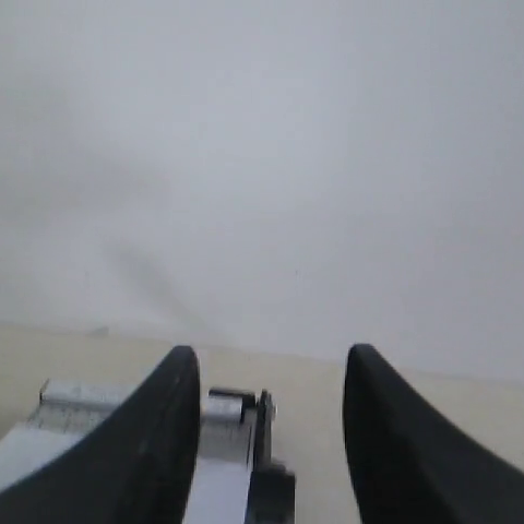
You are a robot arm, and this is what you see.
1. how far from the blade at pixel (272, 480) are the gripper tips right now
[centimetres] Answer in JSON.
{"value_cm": 13.1}
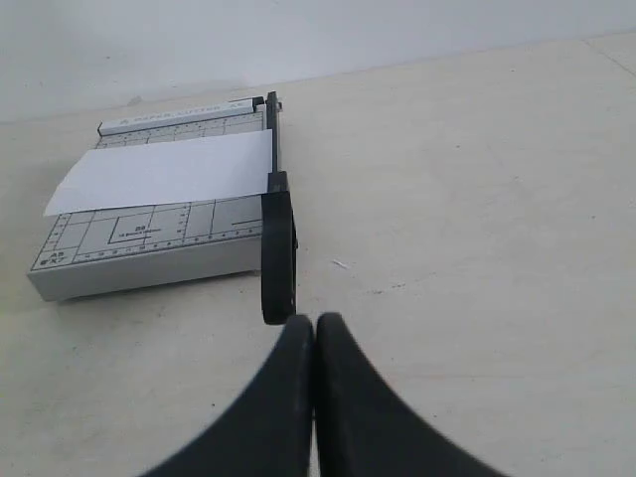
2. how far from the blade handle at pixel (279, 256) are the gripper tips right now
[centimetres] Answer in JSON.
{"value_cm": 17.1}
